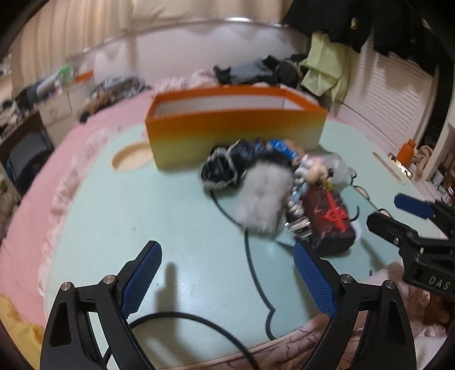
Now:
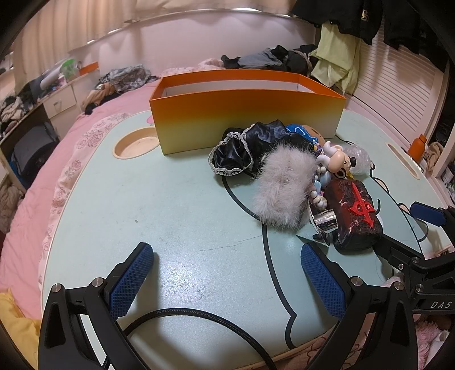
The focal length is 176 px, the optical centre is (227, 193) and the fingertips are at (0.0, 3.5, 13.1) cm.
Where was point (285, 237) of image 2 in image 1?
[265, 242]
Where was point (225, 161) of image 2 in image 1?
[212, 175]
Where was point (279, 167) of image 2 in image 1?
[258, 181]
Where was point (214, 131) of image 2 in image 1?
[203, 147]
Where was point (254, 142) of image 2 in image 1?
[238, 159]
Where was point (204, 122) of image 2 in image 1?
[194, 139]
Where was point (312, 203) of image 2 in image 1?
[288, 212]
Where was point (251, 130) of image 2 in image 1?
[235, 148]
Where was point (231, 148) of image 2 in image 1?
[217, 165]
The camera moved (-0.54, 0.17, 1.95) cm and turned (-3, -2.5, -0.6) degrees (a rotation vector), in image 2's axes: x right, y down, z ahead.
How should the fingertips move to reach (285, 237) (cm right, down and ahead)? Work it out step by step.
Same point in image 1: (265, 242)
Lens distortion: too large to triangulate
Estimated depth ~ 12.0 cm
Right of the camera ~ 4.2 cm
Down from the camera ~ 3.2 cm
Offset = (right, down, depth) - fingertips = (4.2, 3.2, 12.0) - (0.0, 3.5, 13.1) = (4.2, -0.3, -1.1) cm
Would the fingertips close on that exact spot? maybe
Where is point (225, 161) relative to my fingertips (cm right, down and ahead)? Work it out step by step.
Same point in image 1: (212, 175)
Lens distortion: small
With the camera's turn undone = (212, 175) rotated by (3, 2.5, 0.6) degrees = (220, 166)
Disparity in x = 220 - 225 = -5 px, too small to triangulate
Estimated depth ~ 14.5 cm
Right of the camera = (x - centre x) * depth / focal length = (225 - 227) * 14.5 / 176 = -0.2 cm
Down from the camera = (y - centre y) * depth / focal length = (161 - 193) * 14.5 / 176 = -2.6 cm
Offset = (right, down, depth) - fingertips = (-0.2, -2.6, 14.5) - (0.0, 3.5, 13.1) = (-0.2, -6.1, 1.4) cm
Would the fingertips close on that exact spot? no
